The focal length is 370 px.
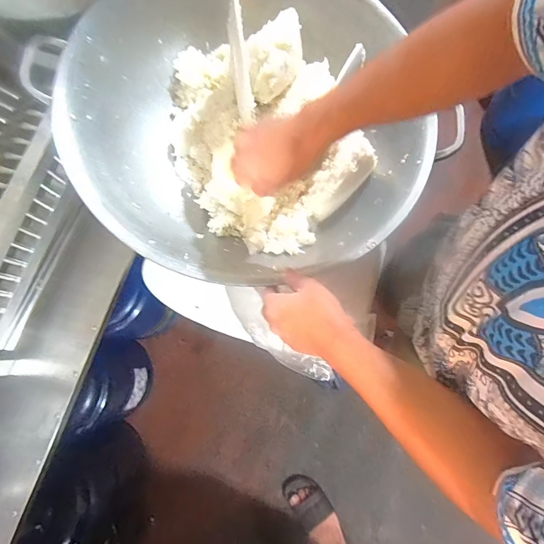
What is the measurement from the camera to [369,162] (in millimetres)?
597

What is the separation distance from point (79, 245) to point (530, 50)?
911mm

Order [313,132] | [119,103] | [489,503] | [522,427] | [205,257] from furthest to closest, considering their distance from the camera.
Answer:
[119,103] > [205,257] > [313,132] > [489,503] > [522,427]

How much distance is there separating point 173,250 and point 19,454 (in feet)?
1.965

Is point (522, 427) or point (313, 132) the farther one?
point (313, 132)

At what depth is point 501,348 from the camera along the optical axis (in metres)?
0.283

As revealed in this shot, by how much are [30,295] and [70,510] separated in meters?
0.608

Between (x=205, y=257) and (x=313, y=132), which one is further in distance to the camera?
(x=205, y=257)

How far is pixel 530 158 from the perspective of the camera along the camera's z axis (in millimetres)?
282

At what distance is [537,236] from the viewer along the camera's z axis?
0.807 feet

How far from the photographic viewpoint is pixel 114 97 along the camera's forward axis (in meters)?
0.614

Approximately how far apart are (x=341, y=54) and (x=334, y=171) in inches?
11.00

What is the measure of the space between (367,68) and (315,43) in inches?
16.27

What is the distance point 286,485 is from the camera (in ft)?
3.988

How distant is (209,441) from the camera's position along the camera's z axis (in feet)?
4.090

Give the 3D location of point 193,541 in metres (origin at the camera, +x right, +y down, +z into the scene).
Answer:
(-0.242, 0.842, 1.230)

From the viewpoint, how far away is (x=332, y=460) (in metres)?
1.252

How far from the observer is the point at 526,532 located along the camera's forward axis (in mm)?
277

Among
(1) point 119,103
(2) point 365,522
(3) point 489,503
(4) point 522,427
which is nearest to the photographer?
(4) point 522,427

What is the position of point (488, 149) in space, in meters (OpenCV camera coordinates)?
(0.770, -0.436, 1.250)

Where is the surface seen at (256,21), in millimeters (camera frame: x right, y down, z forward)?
(-28, -466, 672)

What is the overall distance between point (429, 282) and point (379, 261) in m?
0.348

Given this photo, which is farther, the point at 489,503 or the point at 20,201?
the point at 20,201
